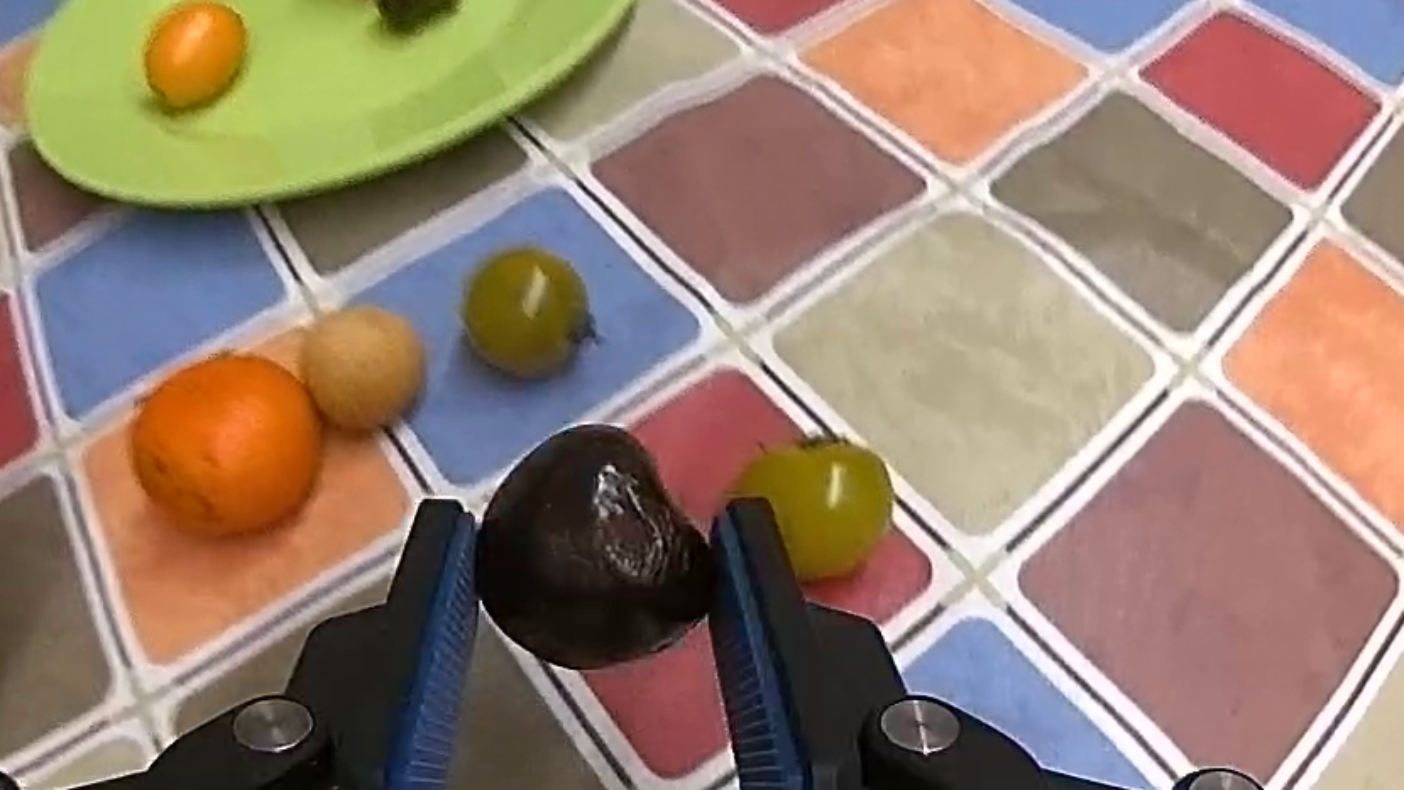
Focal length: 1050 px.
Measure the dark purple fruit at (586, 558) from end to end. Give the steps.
Actual size ~ 2.7 cm
Edge pixels: (521, 461), (651, 656)
Apparent size = sqrt((651 - 521)**2 + (656 - 461)**2) = 234 px
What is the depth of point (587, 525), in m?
0.11
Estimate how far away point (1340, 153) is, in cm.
24.8
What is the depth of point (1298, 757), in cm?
14.4
